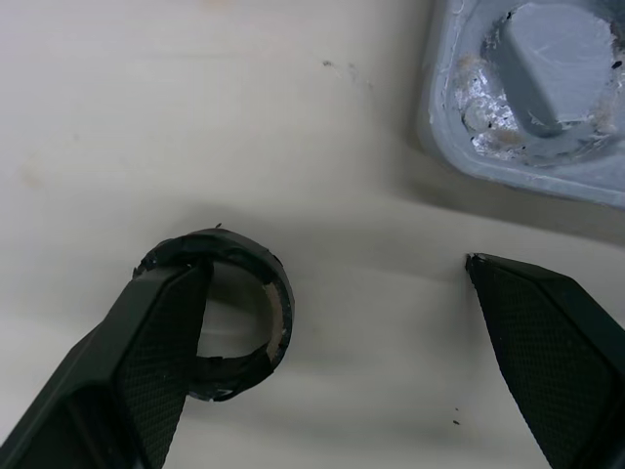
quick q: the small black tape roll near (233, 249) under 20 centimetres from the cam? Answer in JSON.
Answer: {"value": true}
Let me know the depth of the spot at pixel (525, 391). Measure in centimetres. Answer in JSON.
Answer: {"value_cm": 8}
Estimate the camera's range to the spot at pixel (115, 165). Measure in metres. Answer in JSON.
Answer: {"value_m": 0.11}
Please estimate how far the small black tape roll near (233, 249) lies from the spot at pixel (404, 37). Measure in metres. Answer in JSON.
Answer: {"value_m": 0.07}
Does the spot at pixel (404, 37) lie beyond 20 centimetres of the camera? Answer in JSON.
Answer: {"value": false}
